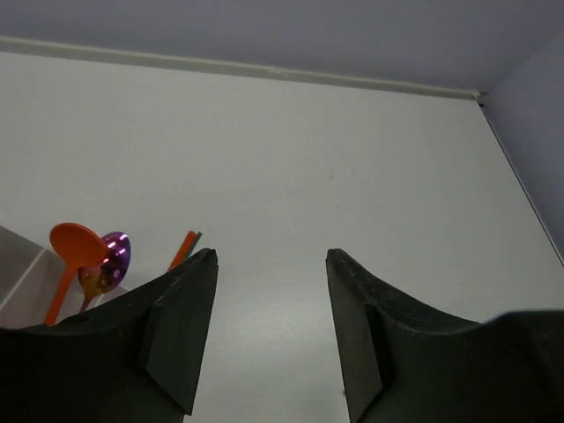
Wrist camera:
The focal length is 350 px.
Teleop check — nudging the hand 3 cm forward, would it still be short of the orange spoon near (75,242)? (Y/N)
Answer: Y
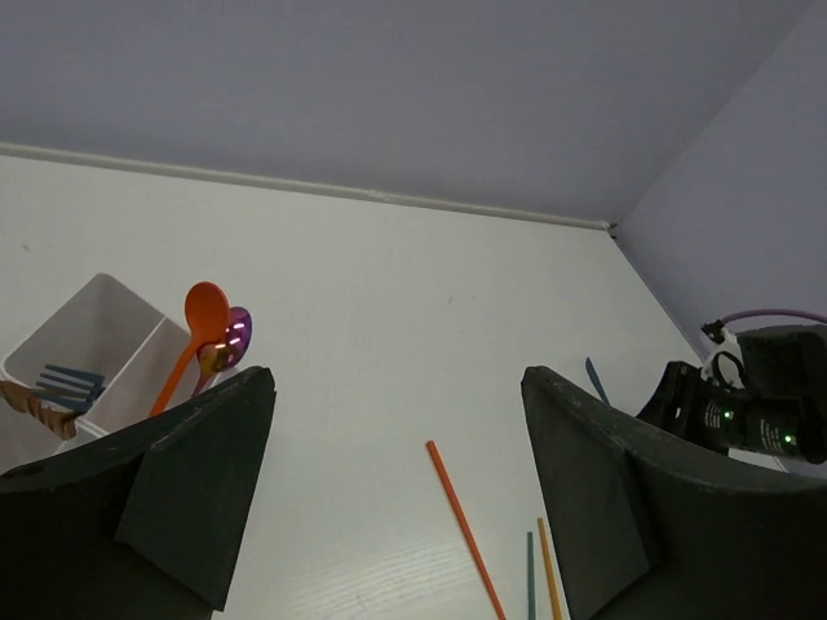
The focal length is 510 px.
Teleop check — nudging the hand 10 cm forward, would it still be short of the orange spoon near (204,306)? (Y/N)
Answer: Y
